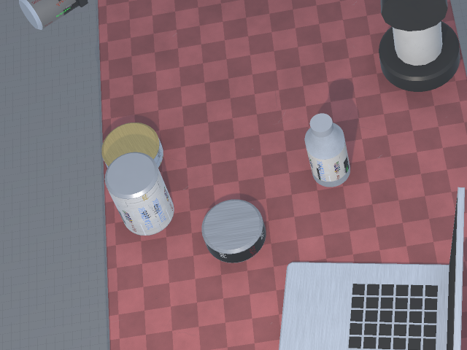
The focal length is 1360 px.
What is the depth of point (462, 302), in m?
1.76
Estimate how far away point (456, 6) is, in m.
2.79
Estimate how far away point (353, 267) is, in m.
1.80
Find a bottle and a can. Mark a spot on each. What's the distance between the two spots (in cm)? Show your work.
Bottle: at (327, 152), depth ≈ 181.4 cm
Can: at (139, 193), depth ≈ 180.6 cm
Difference in the image plane ≈ 25.7 cm
Depth difference = 181.4 − 180.6 = 0.8 cm
Distance = √(difference in the image plane² + depth difference²) = √(25.7² + 0.8²) = 25.7 cm
